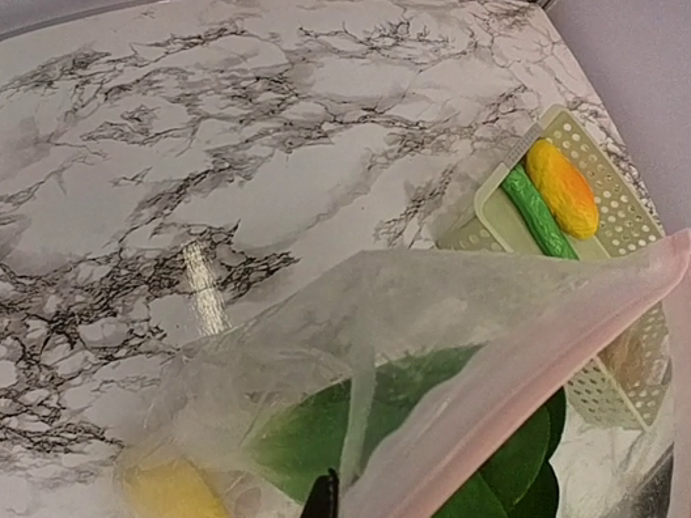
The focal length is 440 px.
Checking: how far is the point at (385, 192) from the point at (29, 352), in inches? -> 13.2
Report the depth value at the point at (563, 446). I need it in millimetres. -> 391
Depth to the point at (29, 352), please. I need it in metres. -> 0.270
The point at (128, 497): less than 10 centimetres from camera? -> no
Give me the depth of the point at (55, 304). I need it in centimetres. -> 28.7
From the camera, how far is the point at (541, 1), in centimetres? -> 63.5
